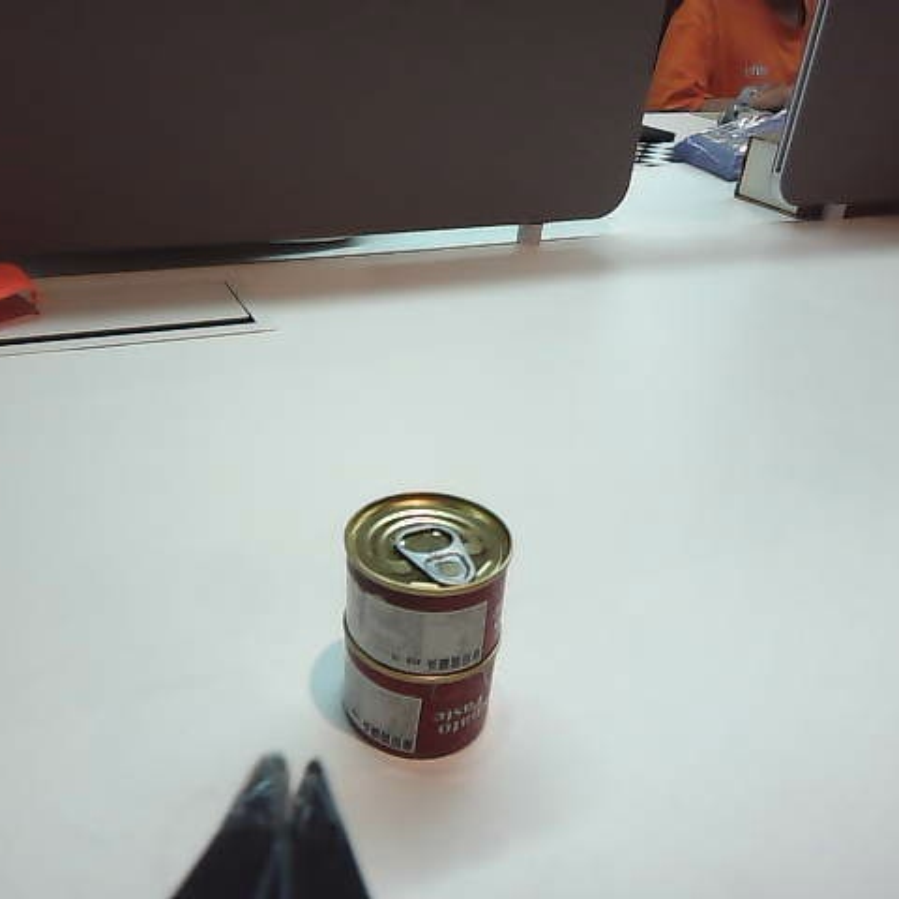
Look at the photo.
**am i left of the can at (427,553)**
yes

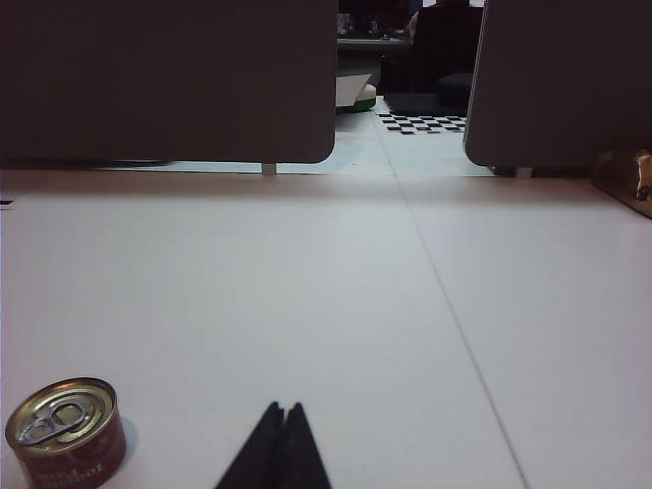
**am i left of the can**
no

